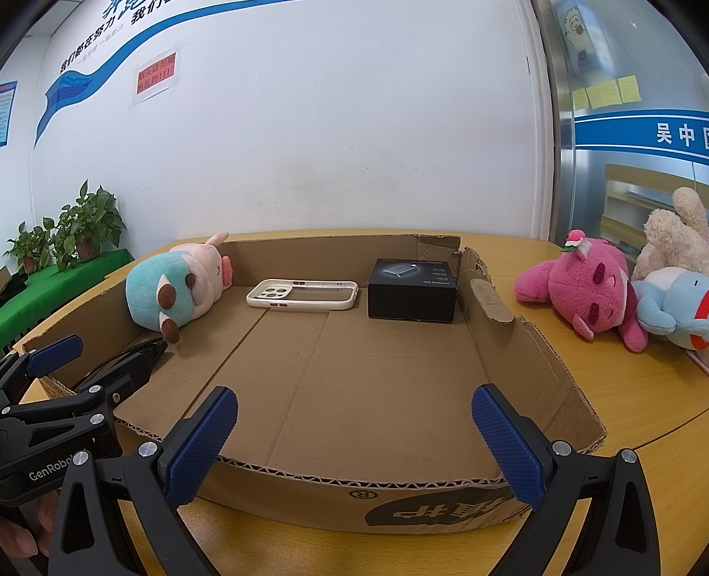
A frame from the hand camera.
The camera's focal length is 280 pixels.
Depth-wise, the spot at pixel (451, 330) or the spot at pixel (414, 225): which comes first?

The spot at pixel (451, 330)

What depth does the camera see the spot at pixel (212, 475) at, in cm? Roughly is fine.

10 centimetres

Is the spot at pixel (311, 312) less than 25 centimetres away from where the picture was taken? Yes or no?

No

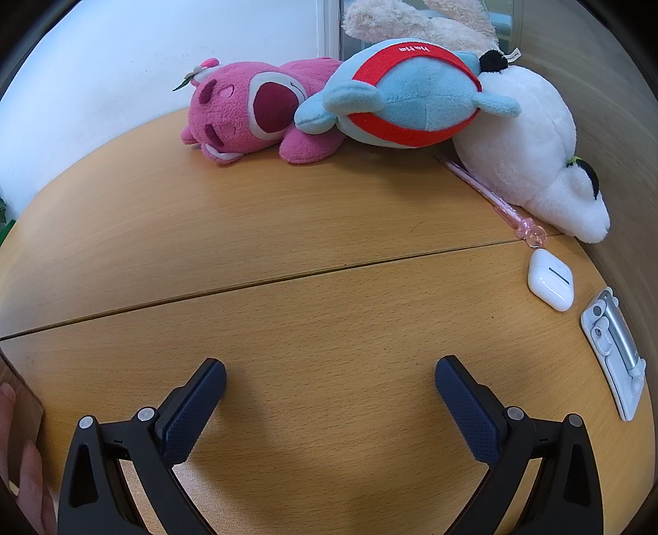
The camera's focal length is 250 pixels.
Depth-wise, the spot at pixel (312, 154) or the spot at pixel (311, 231): which comes first?

The spot at pixel (311, 231)

What depth does the camera see the spot at pixel (517, 374) at, in cm? Roughly is fine.

10 centimetres

Is the spot at pixel (305, 310) less than 6 centimetres away from where the picture was taken? Yes or no?

No

